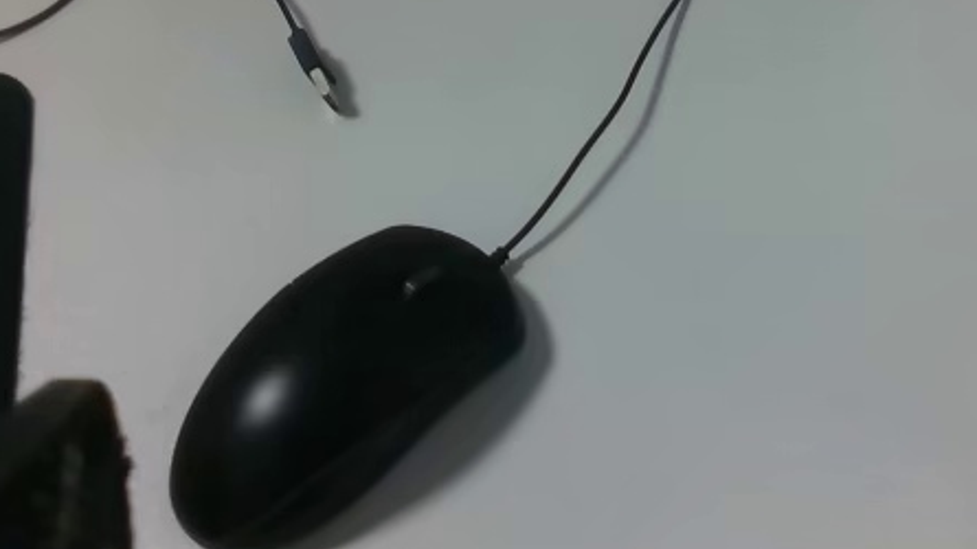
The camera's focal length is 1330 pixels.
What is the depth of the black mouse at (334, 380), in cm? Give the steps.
Real size ≈ 11.1 cm
Endpoints: (181, 522), (477, 250)
Size in pixels = √((477 - 181)² + (522 - 250)²) = 402 px
Depth = focal length · real size / size in pixels = 1330 · 11.1 / 402 = 36.7 cm
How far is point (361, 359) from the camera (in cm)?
37.2
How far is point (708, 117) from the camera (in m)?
0.47
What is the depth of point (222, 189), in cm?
45.7
